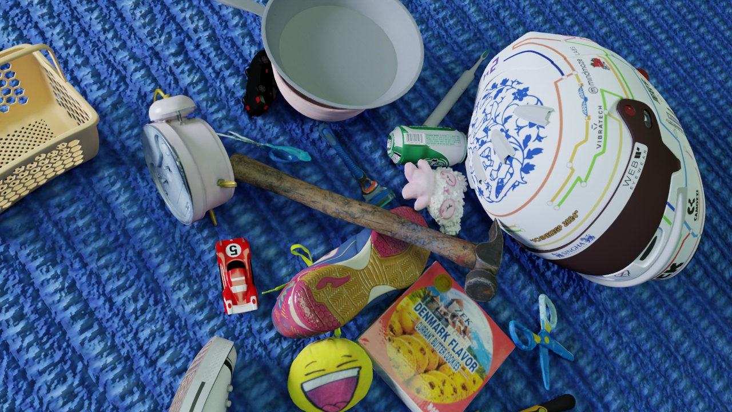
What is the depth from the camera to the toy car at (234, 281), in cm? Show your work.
Edges: (231, 239), (242, 313)
Physical span parallel to the image plane ~ 8.6 cm
Apparent span = sqrt((242 - 231)**2 + (313 - 239)**2) = 75 px
Focal length ~ 520 px
Depth = focal length * physical span / apparent span = 520 * 8.6 / 75 = 59.6 cm
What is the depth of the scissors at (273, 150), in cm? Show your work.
Edges: (217, 135), (311, 159)
Physical span parallel to the image plane ~ 11.8 cm
Apparent span = sqrt((311 - 217)**2 + (159 - 135)**2) = 97 px
Depth = focal length * physical span / apparent span = 520 * 11.8 / 97 = 63.3 cm
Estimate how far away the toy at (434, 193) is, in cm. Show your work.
Edges: (446, 167), (446, 234)
Physical span parallel to the image plane ~ 8.8 cm
Apparent span = 234 - 167 = 67 px
Depth = focal length * physical span / apparent span = 520 * 8.8 / 67 = 68.3 cm
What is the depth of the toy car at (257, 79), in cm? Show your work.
Edges: (264, 50), (256, 116)
Physical span parallel to the image plane ~ 8.8 cm
Apparent span = sqrt((264 - 256)**2 + (116 - 50)**2) = 66 px
Depth = focal length * physical span / apparent span = 520 * 8.8 / 66 = 69.3 cm
